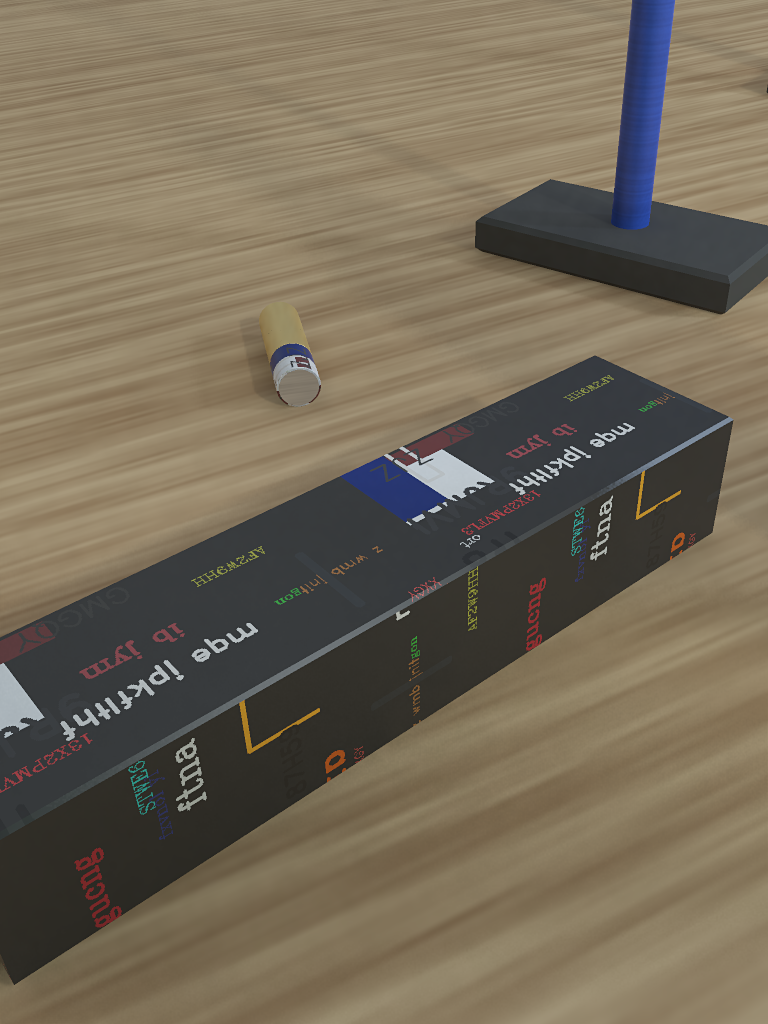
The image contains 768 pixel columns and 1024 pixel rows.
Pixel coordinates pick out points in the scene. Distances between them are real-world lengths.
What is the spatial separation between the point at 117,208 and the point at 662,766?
38.1 cm

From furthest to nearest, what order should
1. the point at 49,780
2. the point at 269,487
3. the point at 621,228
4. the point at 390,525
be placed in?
the point at 621,228 > the point at 269,487 > the point at 390,525 > the point at 49,780

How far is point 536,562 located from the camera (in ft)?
0.76

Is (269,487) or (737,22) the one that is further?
(737,22)

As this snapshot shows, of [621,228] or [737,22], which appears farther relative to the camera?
[737,22]

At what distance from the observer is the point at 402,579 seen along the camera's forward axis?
0.21 meters

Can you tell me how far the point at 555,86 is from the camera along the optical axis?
0.63m

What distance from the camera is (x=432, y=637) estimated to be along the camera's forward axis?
8.58 inches

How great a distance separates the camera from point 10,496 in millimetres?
306

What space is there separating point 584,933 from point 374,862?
4.1cm

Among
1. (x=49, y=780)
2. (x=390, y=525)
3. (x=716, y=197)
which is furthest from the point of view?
(x=716, y=197)

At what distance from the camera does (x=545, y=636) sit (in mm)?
248

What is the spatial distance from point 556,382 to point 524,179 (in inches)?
10.36

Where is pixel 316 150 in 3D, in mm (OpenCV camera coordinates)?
(-35, -188, 552)

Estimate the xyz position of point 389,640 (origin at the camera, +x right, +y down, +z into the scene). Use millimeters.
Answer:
(1, 25, 209)

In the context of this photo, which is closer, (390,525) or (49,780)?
(49,780)

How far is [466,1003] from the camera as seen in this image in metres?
0.18

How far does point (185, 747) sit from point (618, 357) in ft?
0.75

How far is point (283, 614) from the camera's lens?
206 mm

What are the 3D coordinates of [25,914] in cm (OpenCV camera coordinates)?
(-6.0, 6.7, 17.8)

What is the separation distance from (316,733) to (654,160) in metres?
0.28

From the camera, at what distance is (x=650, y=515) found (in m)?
0.25
